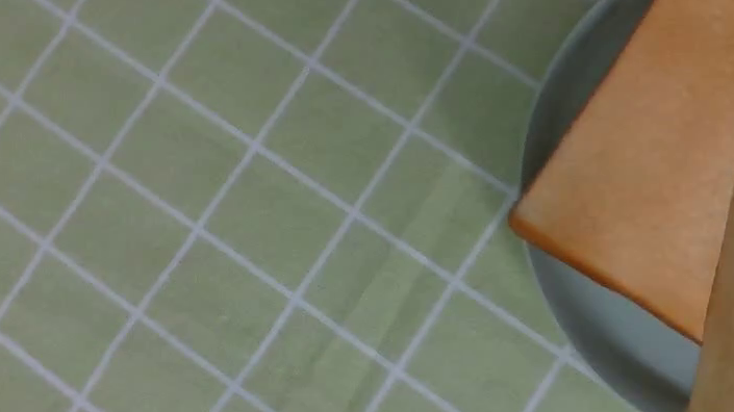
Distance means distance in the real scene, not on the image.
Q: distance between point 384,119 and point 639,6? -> Best guess: 0.107 meters.
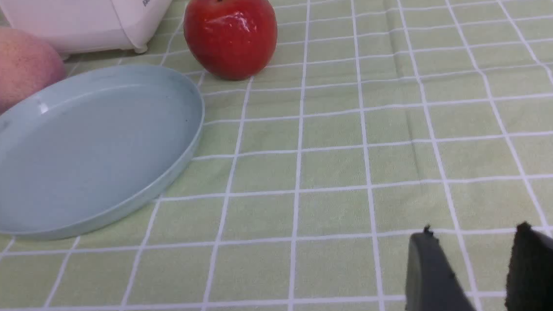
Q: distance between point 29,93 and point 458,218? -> Best guess: 0.364 meters.
